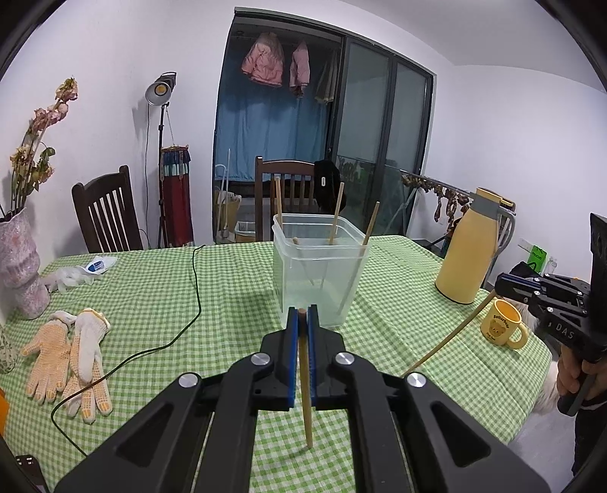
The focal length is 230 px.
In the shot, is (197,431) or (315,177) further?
(315,177)

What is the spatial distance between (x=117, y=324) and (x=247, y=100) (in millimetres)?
3049

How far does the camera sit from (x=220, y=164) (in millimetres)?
2808

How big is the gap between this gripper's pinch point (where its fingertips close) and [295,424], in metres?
0.222

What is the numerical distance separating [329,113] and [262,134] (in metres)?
1.012

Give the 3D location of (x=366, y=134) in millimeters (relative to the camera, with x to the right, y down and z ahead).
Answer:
(685, -1258, 2126)

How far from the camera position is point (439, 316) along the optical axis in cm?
47.7

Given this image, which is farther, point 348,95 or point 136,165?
point 348,95

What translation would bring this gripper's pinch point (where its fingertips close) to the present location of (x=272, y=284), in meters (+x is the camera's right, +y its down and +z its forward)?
(-0.066, 0.031, 0.404)

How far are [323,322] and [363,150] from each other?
225.9cm

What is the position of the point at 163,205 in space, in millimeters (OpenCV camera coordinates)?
(-1001, -368, 1463)

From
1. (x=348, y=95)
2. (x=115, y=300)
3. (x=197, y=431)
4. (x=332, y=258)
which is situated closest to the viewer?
(x=197, y=431)

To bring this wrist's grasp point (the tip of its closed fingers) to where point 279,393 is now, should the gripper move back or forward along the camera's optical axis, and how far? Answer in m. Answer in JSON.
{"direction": "back", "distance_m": 0.061}

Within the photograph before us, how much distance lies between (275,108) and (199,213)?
6.139 feet

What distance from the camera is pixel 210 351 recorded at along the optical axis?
34.1 centimetres

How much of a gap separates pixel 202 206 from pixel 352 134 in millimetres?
1600

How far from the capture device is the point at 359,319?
458 millimetres

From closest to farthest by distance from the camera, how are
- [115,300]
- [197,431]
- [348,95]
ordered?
[197,431] < [115,300] < [348,95]

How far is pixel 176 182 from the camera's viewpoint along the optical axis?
54.96 inches

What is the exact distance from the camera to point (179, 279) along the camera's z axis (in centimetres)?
49.7

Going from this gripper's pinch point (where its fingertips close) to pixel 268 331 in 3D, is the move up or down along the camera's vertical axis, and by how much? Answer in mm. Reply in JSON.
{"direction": "down", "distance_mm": 100}

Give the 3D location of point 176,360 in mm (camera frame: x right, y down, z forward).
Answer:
(-199, 167, 308)

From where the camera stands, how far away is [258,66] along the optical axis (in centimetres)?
182.7

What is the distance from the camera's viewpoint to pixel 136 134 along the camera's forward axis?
1.165m

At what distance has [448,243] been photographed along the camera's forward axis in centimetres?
237.4

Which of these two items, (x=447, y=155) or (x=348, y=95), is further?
(x=447, y=155)

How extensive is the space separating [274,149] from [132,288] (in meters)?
2.966
